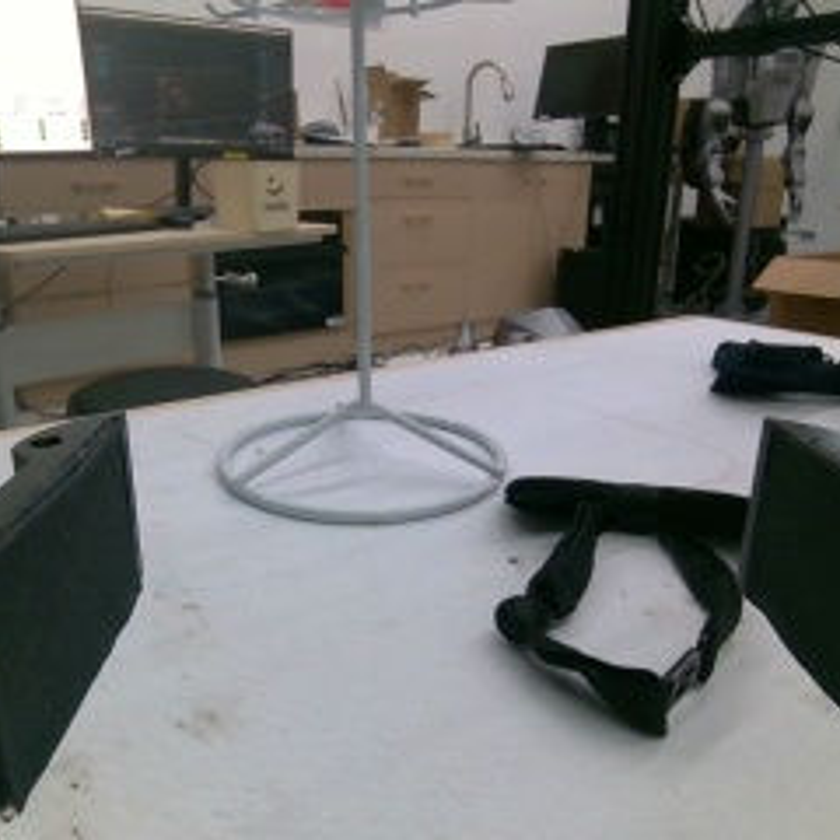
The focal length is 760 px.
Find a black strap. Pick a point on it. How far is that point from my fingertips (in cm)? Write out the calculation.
Where the fingertips would meet: at (429, 469), depth ≈ 11.4 cm
Black strap: at (670, 512), depth ≈ 28.6 cm
Forward = object depth - fingertip depth = 28.6 - 11.4 = 17.2 cm
Right of the fingertips ≈ 10.6 cm
Down from the fingertips ≈ 2.8 cm
Straight-line distance = √(forward² + right² + down²) = √(17.2² + 10.6² + 2.8²) = 20.4 cm
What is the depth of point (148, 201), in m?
2.479
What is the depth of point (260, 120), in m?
1.969
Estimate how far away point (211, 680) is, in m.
0.212
